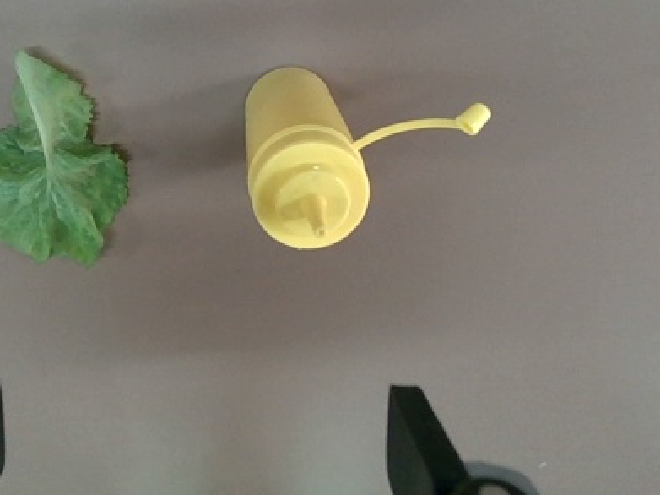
Compute the distance along the gripper's forward axis from the finger tips to the yellow squeeze bottle located at (306, 168).
Options: 6.7 in | 13.2 in
6.7 in
Am I to the right of the yellow squeeze bottle located at (306, 168), meaning I should slide left?
Options: Yes | No
No
